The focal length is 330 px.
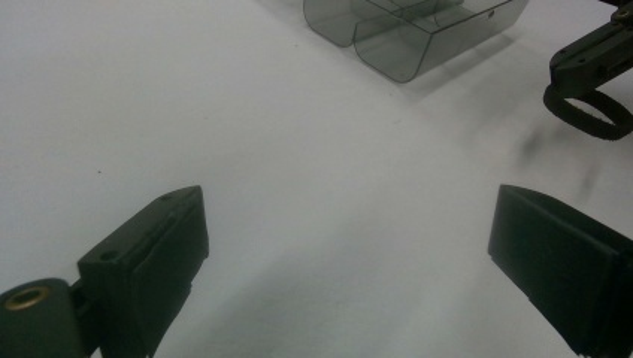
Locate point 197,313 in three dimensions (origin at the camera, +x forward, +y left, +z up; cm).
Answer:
(12.7, 4.7, -5.3)

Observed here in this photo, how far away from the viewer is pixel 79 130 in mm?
179

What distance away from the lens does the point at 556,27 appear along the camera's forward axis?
364mm

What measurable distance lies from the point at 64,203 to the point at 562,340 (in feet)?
0.761

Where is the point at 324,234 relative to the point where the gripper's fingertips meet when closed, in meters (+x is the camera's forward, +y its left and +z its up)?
(0.044, 0.006, -0.020)

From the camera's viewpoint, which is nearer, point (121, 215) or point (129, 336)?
point (129, 336)

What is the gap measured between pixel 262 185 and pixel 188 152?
0.152 feet

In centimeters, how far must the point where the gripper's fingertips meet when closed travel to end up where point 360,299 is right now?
5.3

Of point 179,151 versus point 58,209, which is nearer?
point 58,209

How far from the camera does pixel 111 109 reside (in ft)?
0.629

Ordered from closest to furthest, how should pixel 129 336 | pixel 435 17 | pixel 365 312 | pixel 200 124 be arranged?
pixel 129 336
pixel 365 312
pixel 200 124
pixel 435 17

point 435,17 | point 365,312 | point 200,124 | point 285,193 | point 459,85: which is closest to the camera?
point 365,312

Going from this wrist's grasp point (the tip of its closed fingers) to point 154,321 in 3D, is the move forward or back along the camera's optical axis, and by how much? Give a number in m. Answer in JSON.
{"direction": "back", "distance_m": 0.048}

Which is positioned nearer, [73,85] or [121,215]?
[121,215]

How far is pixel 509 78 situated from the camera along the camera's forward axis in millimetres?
277

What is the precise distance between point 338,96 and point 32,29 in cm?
22.8

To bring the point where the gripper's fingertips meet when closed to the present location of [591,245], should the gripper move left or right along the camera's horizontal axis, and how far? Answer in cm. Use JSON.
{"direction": "right", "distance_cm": 4.4}

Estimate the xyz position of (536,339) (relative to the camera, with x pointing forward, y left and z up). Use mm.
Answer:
(139, -95, -69)

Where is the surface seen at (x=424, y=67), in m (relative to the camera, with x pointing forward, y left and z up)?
(0.236, -0.079, 0.081)

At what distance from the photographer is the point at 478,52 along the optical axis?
11.81 inches

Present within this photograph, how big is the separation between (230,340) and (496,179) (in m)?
0.171

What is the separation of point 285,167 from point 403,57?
4.88 inches

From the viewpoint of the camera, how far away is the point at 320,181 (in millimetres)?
178

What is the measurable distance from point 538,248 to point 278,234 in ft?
0.348

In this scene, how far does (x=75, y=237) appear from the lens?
0.140 meters

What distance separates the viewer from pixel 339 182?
0.589 ft

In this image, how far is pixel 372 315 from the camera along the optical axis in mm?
136
